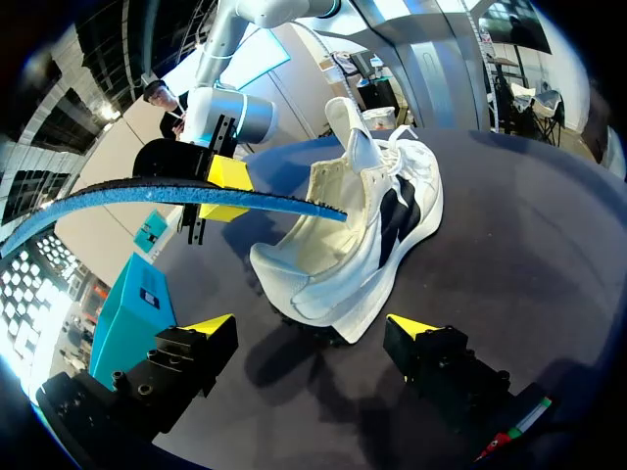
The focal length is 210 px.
Is the spot at pixel (484,238) nearer the camera than the spot at pixel (351,404), or is it the reverse?
Answer:
spot at pixel (351,404)
Is the spot at pixel (231,136) nearer the camera than the spot at pixel (201,274), or is it the reverse?
Answer:
spot at pixel (231,136)
Is the spot at pixel (393,117) nearer the camera than the spot at pixel (224,167), or is it the reverse?
Answer:
spot at pixel (224,167)
depth from camera for the spot at pixel (297,403)
[inches] Just the number.
Answer:
6.4
Please compute the straight-line distance between the spot at pixel (351,404) and the spot at pixel (201,274). [inches] Just the number.
Answer:
16.0
What is the Euclidean distance between the spot at pixel (484,238) and the spot at pixel (297,403)? [inches] Just the number.
Answer:
10.5
